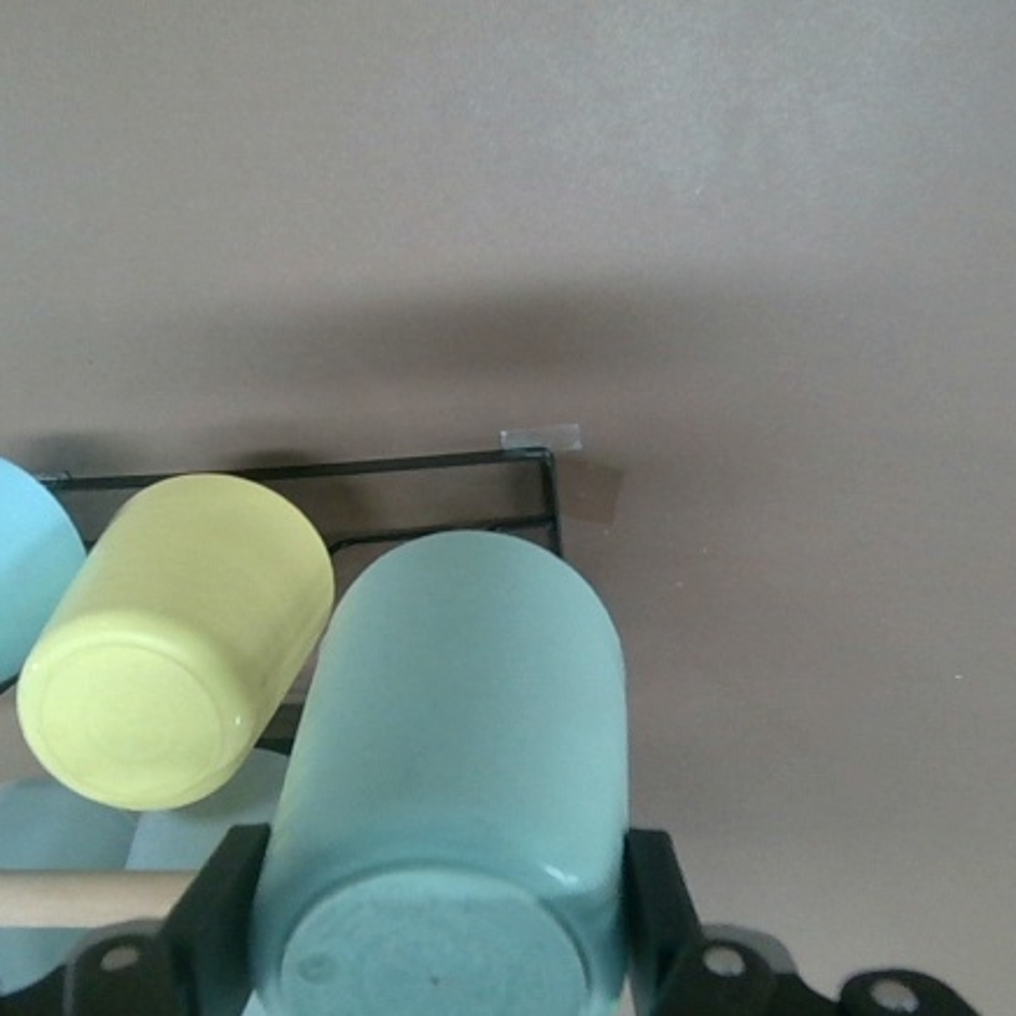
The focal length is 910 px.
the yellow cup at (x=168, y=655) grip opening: 6.1 cm
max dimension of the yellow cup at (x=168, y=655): 10.2 cm
